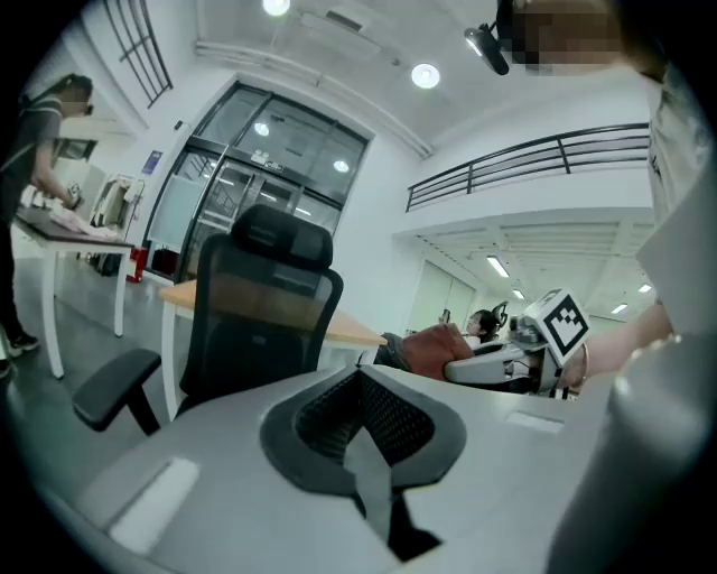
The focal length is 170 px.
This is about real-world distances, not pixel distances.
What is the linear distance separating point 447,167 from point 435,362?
3.992 metres

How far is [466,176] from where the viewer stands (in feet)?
7.738

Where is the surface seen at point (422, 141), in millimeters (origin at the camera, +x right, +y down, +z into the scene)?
(1545, -3399, 3208)

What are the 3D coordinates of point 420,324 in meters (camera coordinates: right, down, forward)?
(1.599, 1.048, 4.136)

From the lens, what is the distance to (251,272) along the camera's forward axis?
0.502 metres

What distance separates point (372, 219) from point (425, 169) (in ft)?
6.282

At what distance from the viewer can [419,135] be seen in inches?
124.46

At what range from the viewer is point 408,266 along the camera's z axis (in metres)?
3.816

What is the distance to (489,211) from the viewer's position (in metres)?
1.801

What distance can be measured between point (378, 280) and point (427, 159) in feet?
10.762

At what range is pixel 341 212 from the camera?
3.299m

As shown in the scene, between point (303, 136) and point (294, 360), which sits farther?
point (303, 136)

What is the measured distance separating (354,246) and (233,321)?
2912mm

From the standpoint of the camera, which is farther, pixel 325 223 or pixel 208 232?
pixel 325 223

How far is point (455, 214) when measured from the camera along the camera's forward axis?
7.508 ft

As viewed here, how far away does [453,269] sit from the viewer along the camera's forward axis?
455.4 cm

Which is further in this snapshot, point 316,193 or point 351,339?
point 316,193
